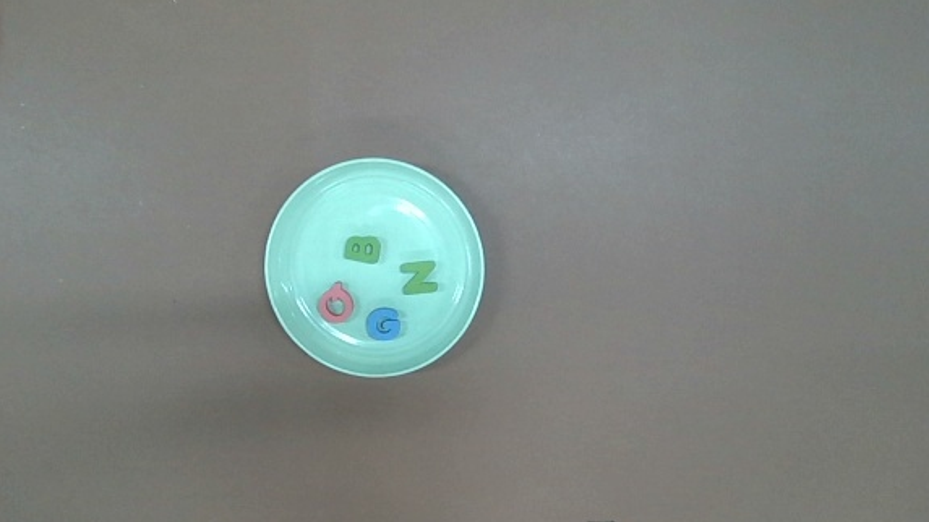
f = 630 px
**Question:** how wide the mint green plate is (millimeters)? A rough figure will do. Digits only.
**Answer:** 198

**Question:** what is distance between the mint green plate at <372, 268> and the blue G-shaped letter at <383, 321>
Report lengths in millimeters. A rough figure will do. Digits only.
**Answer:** 51

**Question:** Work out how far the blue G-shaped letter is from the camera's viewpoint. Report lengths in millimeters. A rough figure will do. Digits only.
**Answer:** 592

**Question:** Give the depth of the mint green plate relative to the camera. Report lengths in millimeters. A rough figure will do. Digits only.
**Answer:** 589

